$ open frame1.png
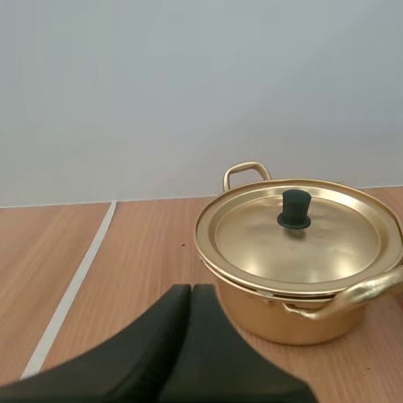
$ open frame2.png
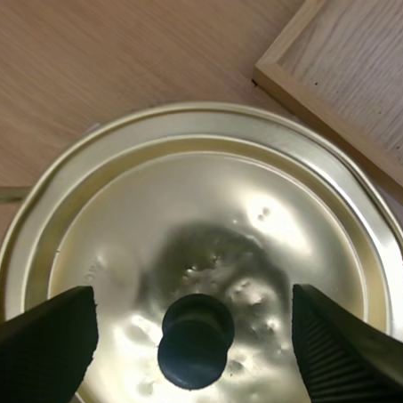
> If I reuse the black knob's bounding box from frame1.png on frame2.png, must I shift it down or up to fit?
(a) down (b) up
a
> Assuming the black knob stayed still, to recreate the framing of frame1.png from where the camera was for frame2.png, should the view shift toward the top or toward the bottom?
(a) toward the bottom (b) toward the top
a
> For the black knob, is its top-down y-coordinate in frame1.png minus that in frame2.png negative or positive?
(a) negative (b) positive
a
